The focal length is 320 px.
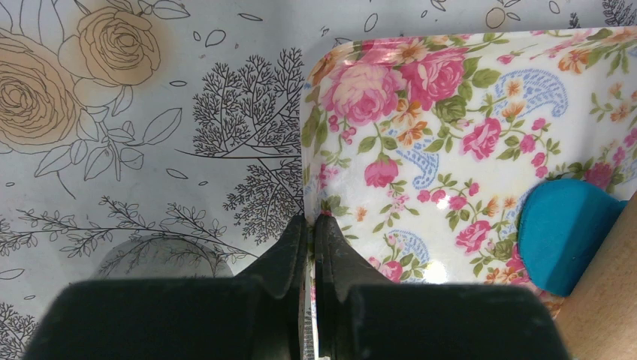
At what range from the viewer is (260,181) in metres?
0.144

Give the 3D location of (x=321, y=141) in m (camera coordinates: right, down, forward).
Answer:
(0.000, -0.018, 0.140)

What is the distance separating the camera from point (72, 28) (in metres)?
0.111

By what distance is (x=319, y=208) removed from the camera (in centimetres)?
15.1

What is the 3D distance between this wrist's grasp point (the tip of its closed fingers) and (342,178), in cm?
2.4

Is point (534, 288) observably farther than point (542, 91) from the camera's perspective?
Yes

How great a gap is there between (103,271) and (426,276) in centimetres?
16.0

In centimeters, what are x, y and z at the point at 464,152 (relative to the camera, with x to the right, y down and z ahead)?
(6.8, -1.5, 15.2)

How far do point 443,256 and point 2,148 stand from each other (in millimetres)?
200

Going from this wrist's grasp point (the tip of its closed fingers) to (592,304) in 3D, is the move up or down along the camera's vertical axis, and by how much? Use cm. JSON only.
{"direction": "down", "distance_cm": 4.5}

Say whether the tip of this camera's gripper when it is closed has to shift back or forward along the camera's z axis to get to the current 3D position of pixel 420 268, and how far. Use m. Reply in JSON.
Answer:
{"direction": "forward", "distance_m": 0.024}

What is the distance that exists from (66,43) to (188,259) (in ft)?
0.317

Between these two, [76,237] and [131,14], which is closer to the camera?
[131,14]

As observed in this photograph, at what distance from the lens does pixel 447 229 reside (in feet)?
0.545

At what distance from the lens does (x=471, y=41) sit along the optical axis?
12.9 cm

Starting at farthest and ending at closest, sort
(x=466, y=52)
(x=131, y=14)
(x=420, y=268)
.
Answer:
(x=420, y=268) > (x=466, y=52) > (x=131, y=14)

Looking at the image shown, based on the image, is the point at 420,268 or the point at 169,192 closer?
the point at 169,192

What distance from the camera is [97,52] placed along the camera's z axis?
0.114 meters

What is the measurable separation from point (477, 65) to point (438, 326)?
0.448ft

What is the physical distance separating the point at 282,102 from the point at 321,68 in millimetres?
21

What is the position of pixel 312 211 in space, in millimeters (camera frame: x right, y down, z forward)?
(-4, 13, 149)

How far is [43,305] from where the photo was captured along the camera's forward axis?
0.492ft

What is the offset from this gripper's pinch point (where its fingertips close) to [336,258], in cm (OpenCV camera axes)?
(0.7, 0.2, -5.8)

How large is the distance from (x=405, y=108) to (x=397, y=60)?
20 mm

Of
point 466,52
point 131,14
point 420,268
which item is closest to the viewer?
point 131,14

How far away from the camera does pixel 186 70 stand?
4.79 inches

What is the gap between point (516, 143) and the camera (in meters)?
0.154
